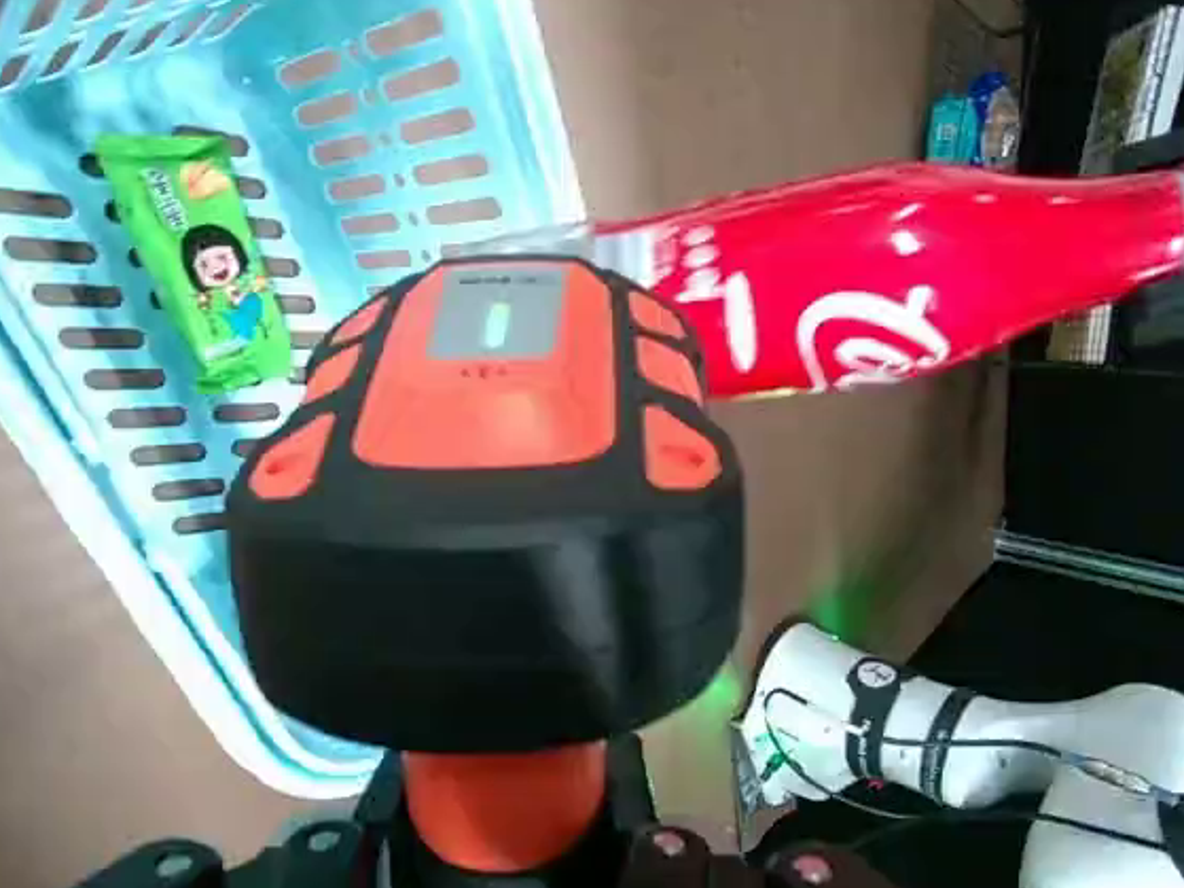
Q: How far back from the lens is the basket? A rough figure will do.
A: 385 millimetres
Q: Tell me how long the green snack is, end to end. A rough figure will do.
A: 119 millimetres
Q: Which is closer to the camera if you compare the green snack and the orange-and-black handheld barcode scanner at <488, 528>?
A: the orange-and-black handheld barcode scanner
Q: Not the length, the width: how wide is the green snack? A rough figure will do.
A: 52 millimetres
